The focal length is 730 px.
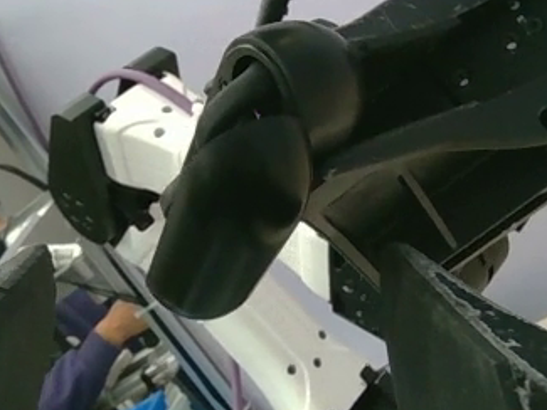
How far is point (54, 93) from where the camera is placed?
2.731 feet

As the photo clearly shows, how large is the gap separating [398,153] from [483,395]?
7.3cm

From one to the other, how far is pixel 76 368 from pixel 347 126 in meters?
1.29

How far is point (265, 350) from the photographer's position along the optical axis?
1.668 ft

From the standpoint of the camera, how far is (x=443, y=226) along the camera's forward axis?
0.675 ft

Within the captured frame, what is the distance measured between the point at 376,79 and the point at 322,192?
56mm

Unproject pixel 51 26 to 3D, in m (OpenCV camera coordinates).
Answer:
(-0.253, -0.204, 0.806)

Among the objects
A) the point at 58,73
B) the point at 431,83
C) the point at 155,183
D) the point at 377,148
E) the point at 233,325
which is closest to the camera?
the point at 377,148

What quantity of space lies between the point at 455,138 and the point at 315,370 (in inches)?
14.40

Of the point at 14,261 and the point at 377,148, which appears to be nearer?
the point at 14,261

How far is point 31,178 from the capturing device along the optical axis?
85.2cm

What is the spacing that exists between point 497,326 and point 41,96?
81.1 cm

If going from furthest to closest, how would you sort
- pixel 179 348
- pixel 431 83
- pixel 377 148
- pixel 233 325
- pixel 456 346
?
pixel 179 348, pixel 233 325, pixel 431 83, pixel 377 148, pixel 456 346

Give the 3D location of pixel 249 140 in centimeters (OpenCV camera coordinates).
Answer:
(-0.4, -1.1, 12.8)

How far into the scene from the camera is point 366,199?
0.575 ft

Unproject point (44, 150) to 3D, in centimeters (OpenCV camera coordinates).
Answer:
(-27.2, -6.5, 84.9)

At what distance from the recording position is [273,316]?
51.4 cm

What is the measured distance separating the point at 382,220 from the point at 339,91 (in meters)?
0.07

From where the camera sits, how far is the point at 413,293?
0.13 m

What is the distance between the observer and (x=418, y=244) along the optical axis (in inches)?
8.23

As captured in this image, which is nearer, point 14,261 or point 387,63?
point 14,261

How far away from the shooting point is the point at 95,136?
0.45 m

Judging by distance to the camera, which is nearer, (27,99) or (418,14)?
(418,14)
